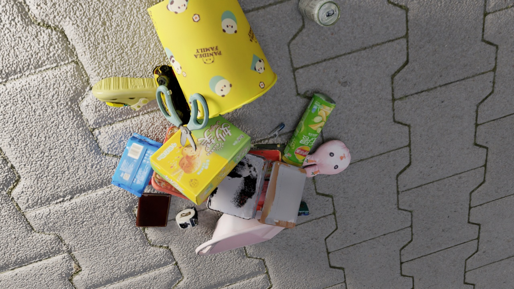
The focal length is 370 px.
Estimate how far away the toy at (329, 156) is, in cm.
114.6
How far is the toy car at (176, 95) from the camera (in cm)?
88.9
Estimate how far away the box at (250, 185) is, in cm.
101.8
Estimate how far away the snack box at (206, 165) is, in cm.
92.8
